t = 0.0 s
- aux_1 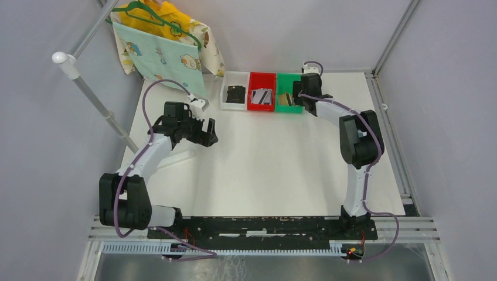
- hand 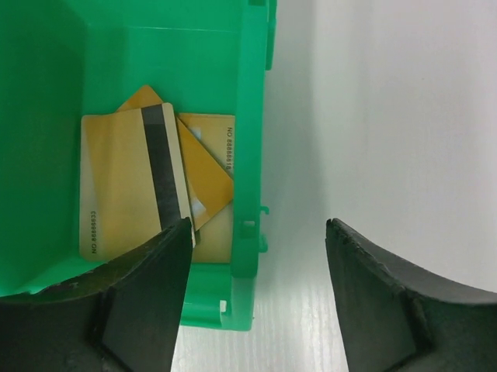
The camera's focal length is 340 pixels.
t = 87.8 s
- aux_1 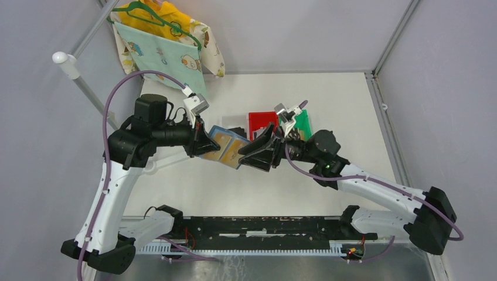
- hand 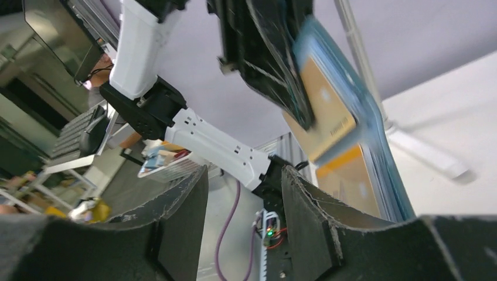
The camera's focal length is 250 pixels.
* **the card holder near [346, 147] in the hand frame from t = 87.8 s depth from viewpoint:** 169 mm
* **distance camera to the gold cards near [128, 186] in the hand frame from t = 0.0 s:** 202 mm
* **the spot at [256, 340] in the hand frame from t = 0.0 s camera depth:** 201 mm
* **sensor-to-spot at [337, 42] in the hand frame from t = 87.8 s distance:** 627 mm
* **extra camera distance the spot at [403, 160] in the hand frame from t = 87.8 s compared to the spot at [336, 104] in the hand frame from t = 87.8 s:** 337 mm
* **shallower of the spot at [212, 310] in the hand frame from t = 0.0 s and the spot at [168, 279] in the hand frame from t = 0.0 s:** the spot at [168, 279] in the hand frame from t = 0.0 s
